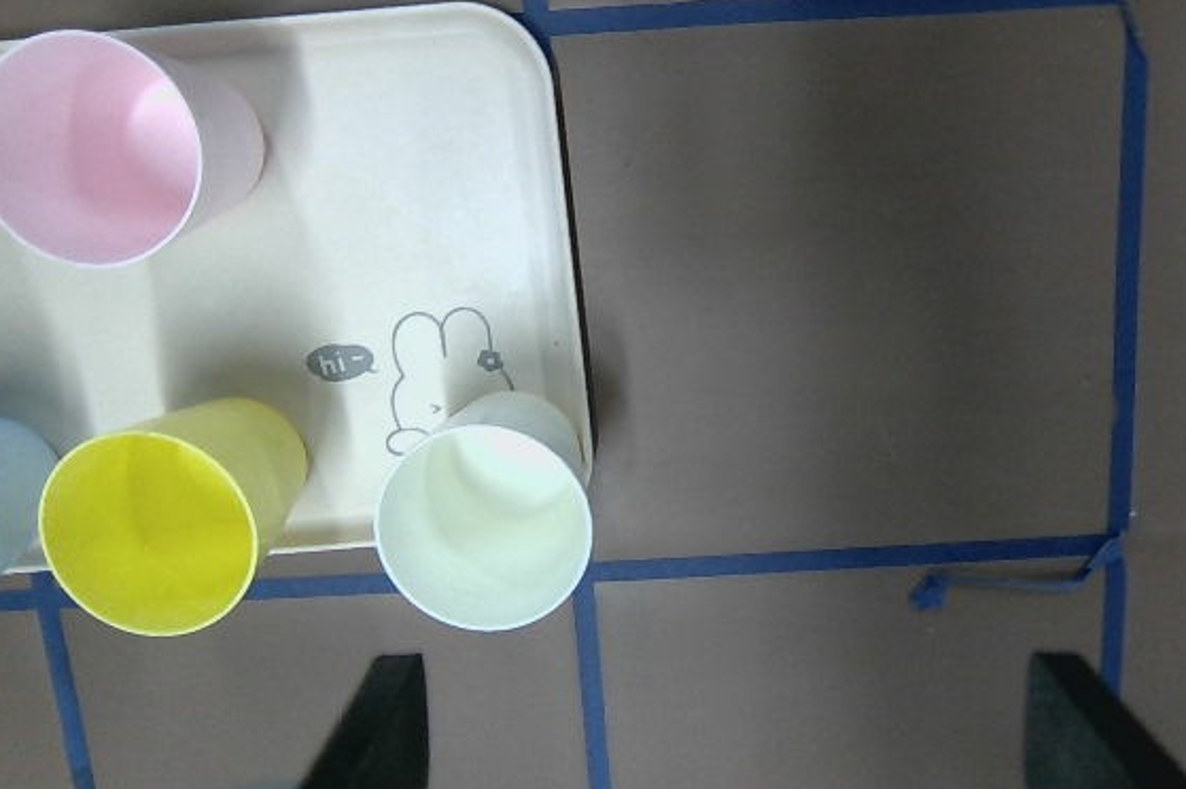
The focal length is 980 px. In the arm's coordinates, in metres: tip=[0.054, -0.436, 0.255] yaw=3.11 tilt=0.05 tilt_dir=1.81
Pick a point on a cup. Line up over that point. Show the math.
Cup: at (166, 512)
Going straight down, the gripper lands at: (683, 353)
Gap right in the image ~ -0.210 m
Gap up in the image ~ -0.055 m
Image right, in the arm's axes = (cos(yaw), sin(yaw)) = (cos(3.11), sin(3.11)) = (-1.000, 0.032)
Image up, in the arm's axes = (-sin(yaw), cos(yaw)) = (-0.032, -1.000)
Move = gap right * image right + gap up * image up = -0.210 * (-1.000, 0.032) + (-0.055) * (-0.032, -1.000) = (0.212, 0.048) m
Goal = tip + move = (0.054, -0.436) + (0.212, 0.048) = (0.266, -0.388) m
Distance to move = sqrt(0.212**2 + 0.048**2) = 0.217 m
Lined up to begin with (within 0.02 m)? 0.217 >= 0.02, so no
